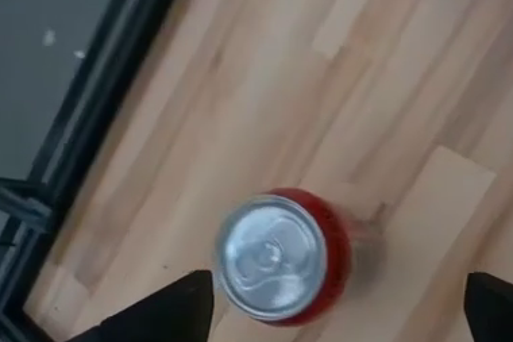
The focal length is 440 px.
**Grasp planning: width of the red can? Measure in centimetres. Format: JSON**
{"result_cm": 6.1}

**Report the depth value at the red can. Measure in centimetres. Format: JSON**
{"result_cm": 18.6}

